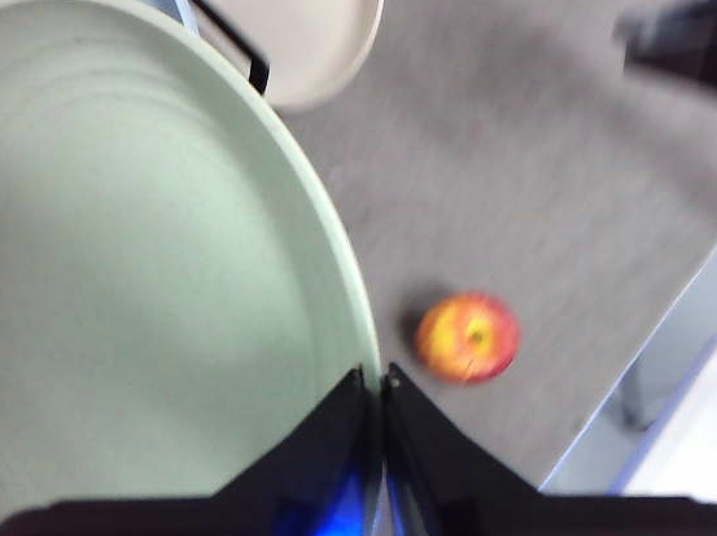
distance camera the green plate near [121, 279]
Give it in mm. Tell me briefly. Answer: Its depth is about 173 mm.
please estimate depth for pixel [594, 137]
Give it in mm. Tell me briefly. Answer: 585 mm, roughly.
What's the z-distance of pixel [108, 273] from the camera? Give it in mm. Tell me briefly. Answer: Looks like 174 mm.
